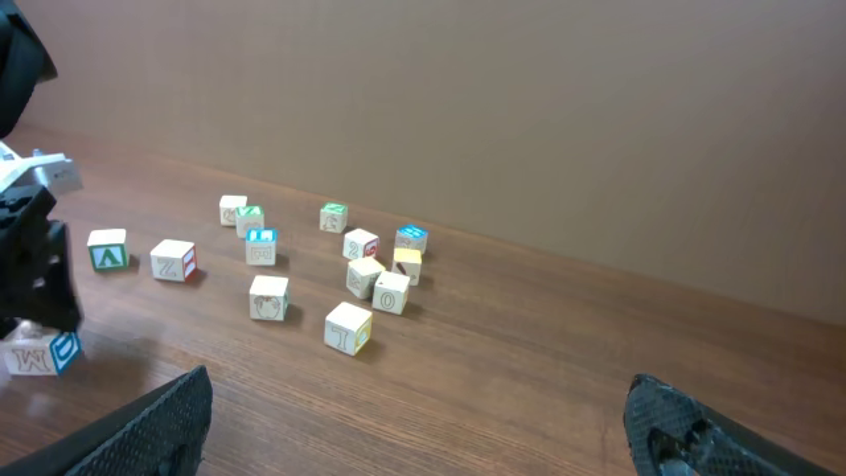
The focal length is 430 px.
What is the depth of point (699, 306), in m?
0.534
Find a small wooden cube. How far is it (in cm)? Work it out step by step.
Pixel: (175, 253)
Edges: (174, 241), (174, 280)
Span in pixels = 280 - 241 = 39 px
Real span ≈ 3.9 cm
Distance from the camera = focal length * real span / span in pixels = 430 * 3.9 / 39 = 43.0 cm
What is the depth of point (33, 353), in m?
0.290
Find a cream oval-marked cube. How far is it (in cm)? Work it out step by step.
Pixel: (345, 336)
Edges: (325, 320), (370, 336)
Span in pixels = sqrt((370 - 325)^2 + (336 - 320)^2) = 48 px
Real span ≈ 4.1 cm
Distance from the camera = focal length * real span / span in pixels = 430 * 4.1 / 48 = 36.7 cm
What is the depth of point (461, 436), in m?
0.308
